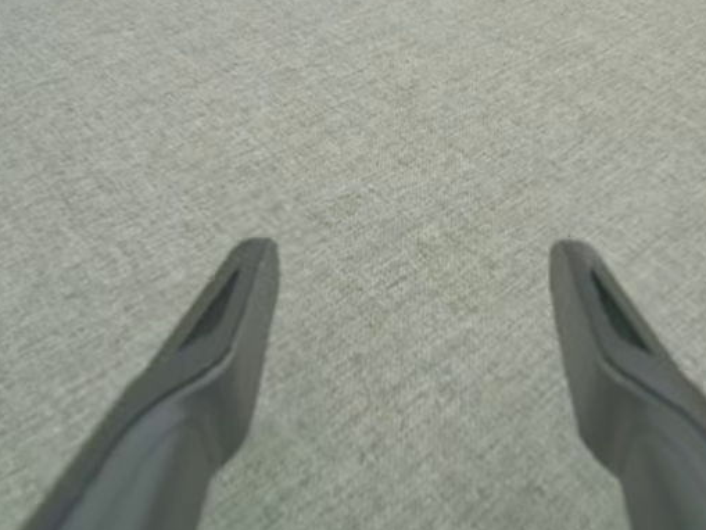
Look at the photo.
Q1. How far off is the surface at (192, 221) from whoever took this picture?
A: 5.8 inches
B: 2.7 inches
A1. A

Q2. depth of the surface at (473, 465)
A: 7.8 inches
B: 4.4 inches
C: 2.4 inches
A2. B

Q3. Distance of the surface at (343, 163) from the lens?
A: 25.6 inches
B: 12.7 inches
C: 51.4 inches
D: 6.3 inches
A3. D

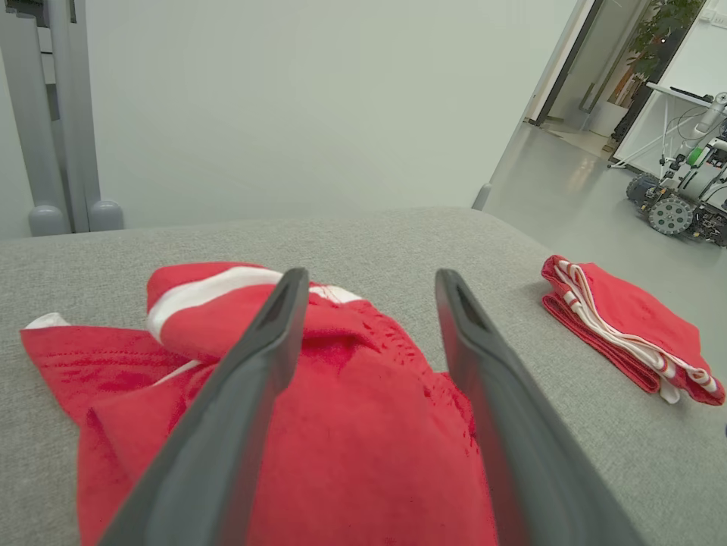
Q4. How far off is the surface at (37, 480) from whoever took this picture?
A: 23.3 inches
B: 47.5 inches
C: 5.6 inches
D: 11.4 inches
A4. C

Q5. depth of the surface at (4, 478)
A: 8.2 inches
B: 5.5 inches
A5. B

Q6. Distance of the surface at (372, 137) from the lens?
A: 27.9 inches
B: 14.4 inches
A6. A

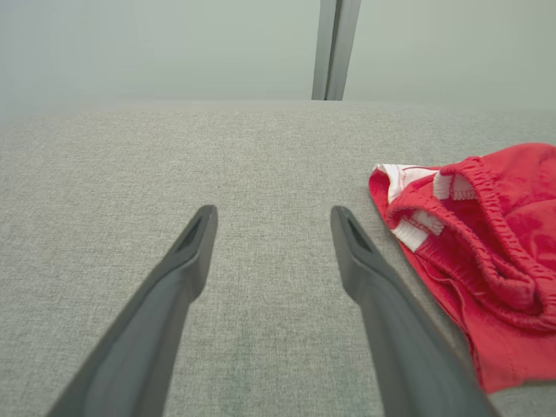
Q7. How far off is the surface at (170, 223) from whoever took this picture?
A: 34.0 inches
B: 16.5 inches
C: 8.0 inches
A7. C

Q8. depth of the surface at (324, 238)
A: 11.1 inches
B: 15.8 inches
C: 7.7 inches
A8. C

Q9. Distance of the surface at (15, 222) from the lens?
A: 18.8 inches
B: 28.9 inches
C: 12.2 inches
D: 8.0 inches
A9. D

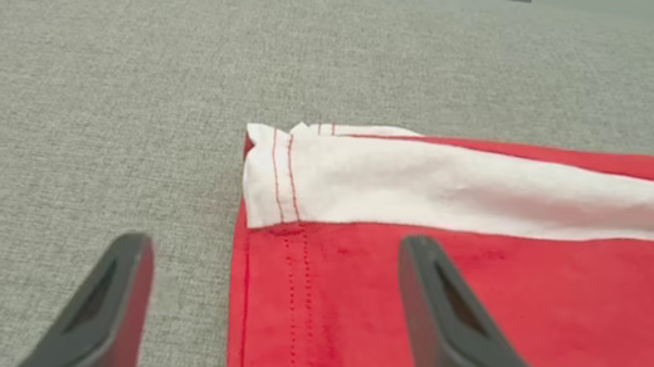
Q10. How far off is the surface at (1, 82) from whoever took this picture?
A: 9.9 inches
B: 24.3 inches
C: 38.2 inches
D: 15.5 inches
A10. A

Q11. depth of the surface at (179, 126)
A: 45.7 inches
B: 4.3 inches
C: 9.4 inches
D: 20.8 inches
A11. C

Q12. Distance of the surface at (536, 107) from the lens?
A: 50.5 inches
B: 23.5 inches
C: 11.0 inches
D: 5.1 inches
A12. C

